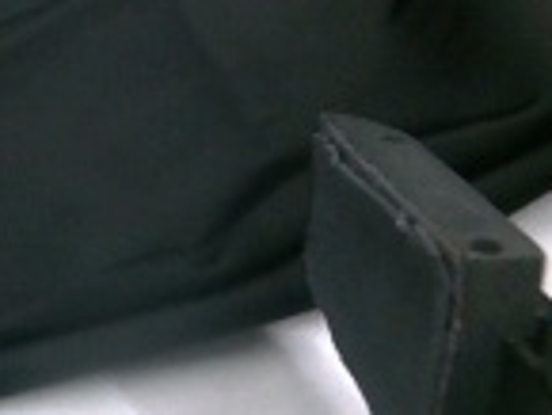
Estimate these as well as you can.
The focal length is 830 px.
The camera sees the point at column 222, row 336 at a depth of 12.3 cm.
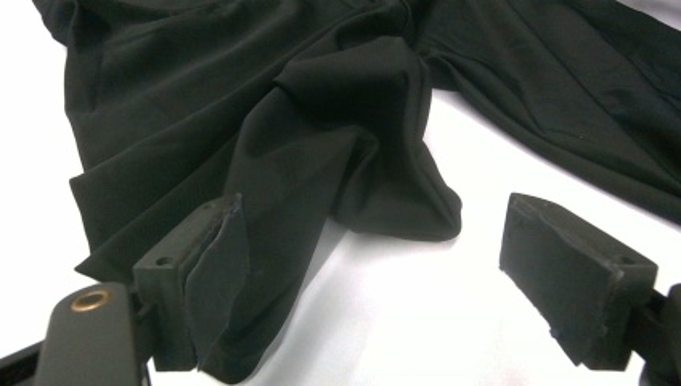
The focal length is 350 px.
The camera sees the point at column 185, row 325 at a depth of 6.3 cm.
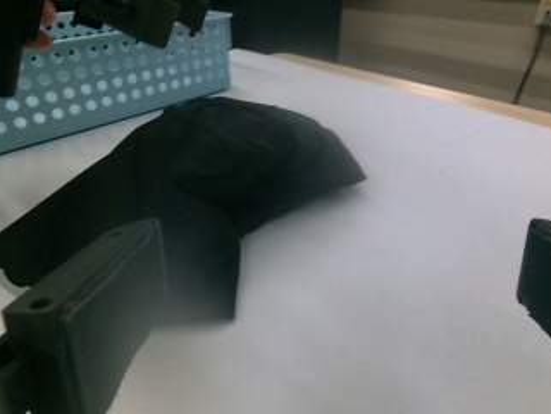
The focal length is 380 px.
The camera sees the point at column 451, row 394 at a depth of 14.5 cm.
